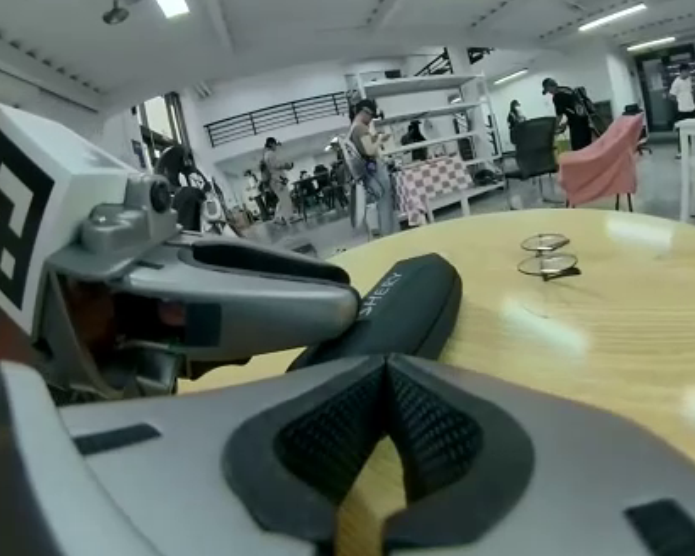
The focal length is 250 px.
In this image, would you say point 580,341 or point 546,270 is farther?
point 546,270

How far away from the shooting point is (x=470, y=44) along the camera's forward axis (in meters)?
2.82

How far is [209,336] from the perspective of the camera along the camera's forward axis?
0.324 feet

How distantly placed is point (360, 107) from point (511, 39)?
4.07 m

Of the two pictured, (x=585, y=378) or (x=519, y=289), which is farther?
(x=519, y=289)

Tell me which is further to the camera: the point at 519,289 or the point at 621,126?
the point at 621,126

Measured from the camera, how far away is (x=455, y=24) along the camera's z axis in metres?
2.58

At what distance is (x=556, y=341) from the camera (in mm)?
141

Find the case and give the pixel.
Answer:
(395, 295)

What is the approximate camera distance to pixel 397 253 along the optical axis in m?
0.39

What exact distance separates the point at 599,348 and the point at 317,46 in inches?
157.23

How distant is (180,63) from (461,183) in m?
3.67

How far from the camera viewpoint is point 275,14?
1.96m

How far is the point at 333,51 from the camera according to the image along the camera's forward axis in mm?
2801

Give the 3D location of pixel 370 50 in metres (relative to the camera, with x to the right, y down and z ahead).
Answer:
(0.217, -3.334, 2.875)

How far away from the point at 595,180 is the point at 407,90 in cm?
274.0

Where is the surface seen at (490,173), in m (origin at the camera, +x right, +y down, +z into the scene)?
(2.165, -1.552, 3.280)

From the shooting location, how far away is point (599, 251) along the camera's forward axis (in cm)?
19.3
